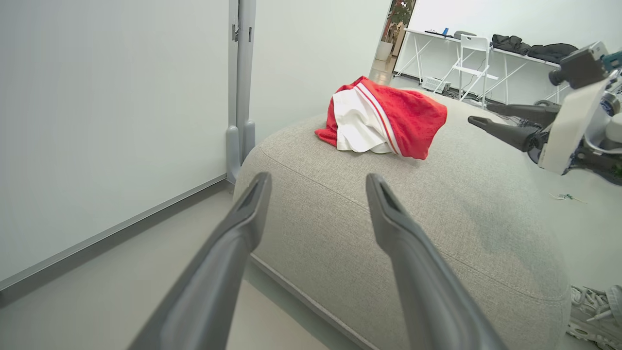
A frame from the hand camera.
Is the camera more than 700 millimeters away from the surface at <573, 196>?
Yes
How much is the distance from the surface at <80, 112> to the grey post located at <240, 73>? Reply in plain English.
They're about 362 millimeters apart.
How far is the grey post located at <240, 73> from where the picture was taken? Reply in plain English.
Somewhere near 637 millimeters.
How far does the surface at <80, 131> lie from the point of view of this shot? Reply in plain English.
Its depth is about 390 millimeters.
